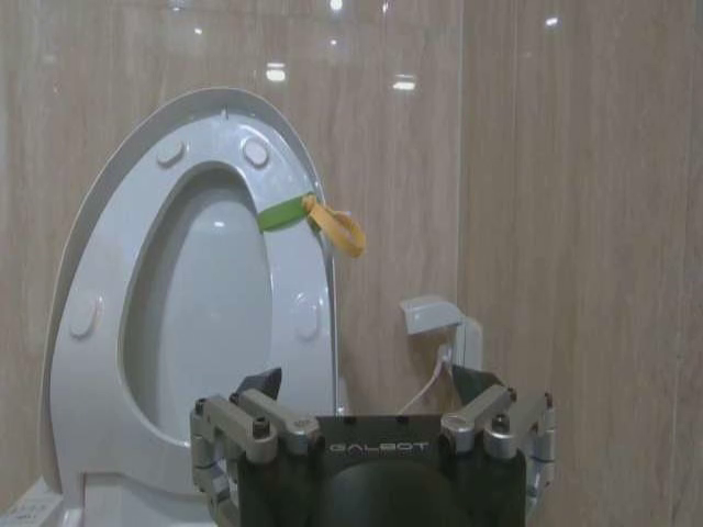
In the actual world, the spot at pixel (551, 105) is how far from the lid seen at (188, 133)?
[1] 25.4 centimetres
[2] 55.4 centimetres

2

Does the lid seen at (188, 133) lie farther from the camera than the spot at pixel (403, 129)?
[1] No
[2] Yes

1

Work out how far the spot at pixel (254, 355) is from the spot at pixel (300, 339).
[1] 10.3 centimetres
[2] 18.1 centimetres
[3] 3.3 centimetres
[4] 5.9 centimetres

1

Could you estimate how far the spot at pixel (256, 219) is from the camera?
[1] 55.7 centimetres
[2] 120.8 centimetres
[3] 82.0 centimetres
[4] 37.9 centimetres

1

